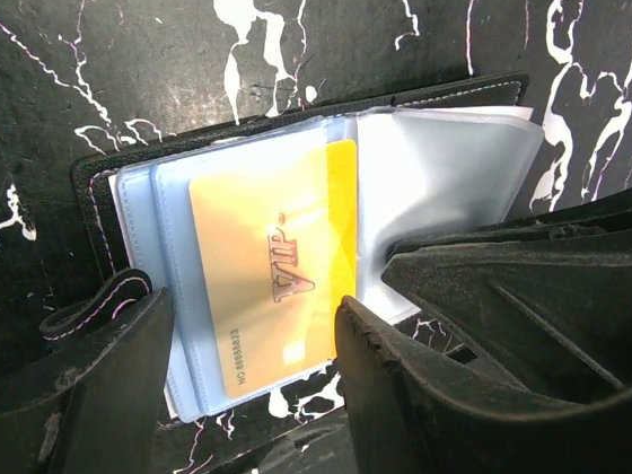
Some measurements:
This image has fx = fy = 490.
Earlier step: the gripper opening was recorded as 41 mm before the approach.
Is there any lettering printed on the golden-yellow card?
Yes, the card has lettering printed on it.

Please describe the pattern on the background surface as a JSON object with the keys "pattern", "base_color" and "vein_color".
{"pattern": "marbled", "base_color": "black", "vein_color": "white"}

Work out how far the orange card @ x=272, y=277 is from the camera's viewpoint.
About 16cm.

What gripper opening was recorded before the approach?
41 mm

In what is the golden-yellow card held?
A clear plastic sleeve

